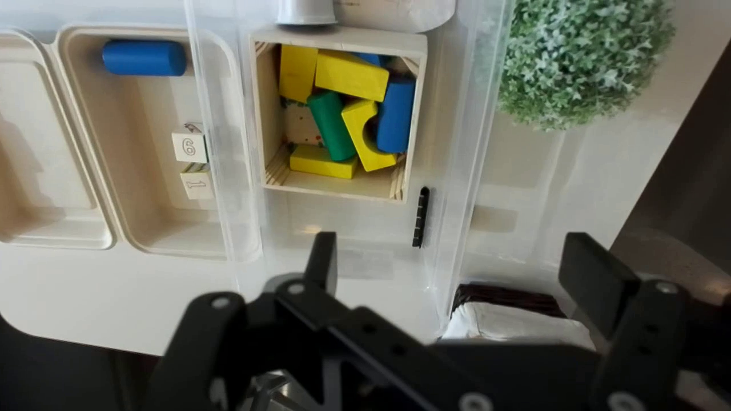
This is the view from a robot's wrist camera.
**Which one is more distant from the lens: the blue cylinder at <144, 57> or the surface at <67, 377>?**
surface at <67, 377>

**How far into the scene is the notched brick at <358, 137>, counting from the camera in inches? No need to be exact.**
15

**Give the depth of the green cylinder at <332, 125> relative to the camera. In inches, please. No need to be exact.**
14

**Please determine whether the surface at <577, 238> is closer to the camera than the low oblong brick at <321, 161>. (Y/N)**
Y

